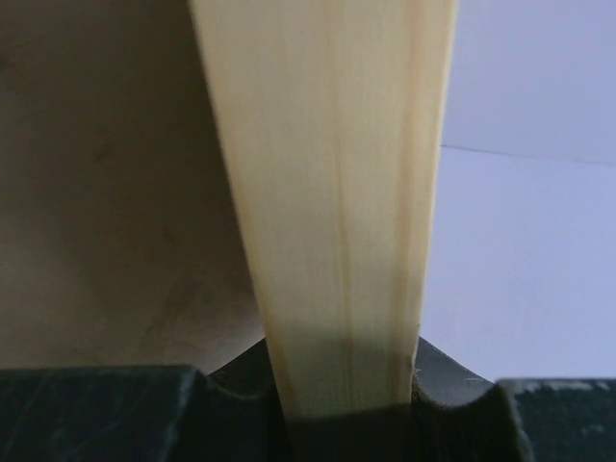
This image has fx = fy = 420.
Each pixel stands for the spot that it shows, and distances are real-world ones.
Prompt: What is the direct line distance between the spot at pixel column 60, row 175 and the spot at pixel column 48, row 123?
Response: 2.3 cm

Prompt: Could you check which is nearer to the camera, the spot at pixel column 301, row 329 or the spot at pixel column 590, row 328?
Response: the spot at pixel column 301, row 329

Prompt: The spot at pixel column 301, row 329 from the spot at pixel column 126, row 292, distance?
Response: 21.0 cm

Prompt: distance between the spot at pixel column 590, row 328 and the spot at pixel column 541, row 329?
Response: 6.9 cm

